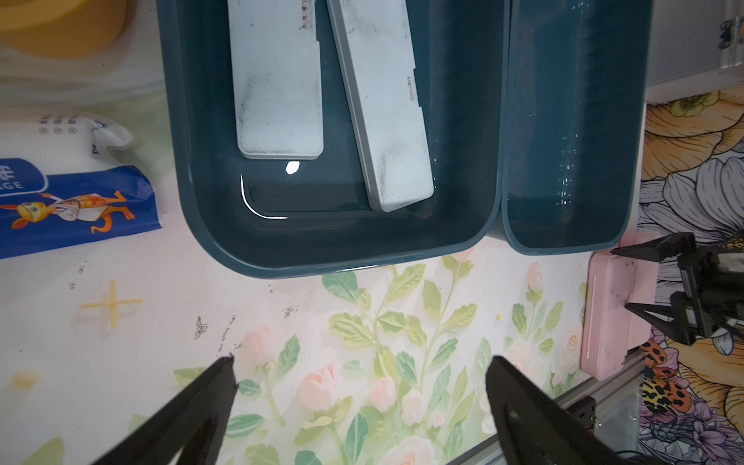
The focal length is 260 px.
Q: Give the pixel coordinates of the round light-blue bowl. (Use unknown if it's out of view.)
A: unknown
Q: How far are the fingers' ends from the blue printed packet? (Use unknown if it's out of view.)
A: ~0.198 m
